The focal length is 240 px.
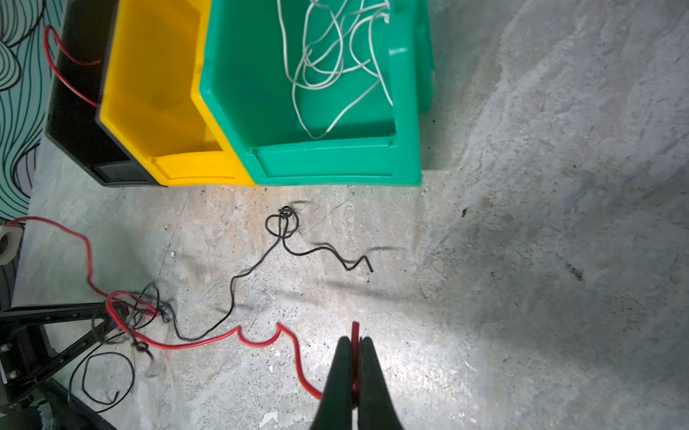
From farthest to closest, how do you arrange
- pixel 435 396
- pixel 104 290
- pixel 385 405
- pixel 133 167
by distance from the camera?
pixel 104 290 → pixel 133 167 → pixel 435 396 → pixel 385 405

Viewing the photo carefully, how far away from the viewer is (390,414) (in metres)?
0.063

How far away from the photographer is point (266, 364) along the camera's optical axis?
198mm

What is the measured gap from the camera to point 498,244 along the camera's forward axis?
0.458ft

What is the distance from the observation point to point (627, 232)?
4.65 inches

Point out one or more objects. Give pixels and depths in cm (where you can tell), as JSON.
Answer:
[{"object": "black cable", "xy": [232, 294]}, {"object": "red cable", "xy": [256, 345]}, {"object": "small snarl", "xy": [149, 309], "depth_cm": 27.0}]

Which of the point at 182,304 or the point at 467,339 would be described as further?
the point at 182,304

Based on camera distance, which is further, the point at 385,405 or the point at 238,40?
the point at 238,40

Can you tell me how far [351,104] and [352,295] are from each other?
0.433 ft

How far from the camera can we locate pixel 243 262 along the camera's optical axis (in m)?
0.220

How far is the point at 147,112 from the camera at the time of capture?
0.684 ft

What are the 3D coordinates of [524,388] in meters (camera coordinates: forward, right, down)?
(0.128, 0.090, 0.088)

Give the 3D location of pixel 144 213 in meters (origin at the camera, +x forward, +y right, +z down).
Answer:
(0.295, -0.257, 0.002)

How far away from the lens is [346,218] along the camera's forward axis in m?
0.181

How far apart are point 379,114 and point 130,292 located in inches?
13.55

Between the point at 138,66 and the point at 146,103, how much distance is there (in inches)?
1.04

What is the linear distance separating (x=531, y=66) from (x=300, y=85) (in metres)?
0.153

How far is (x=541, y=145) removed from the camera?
136 mm
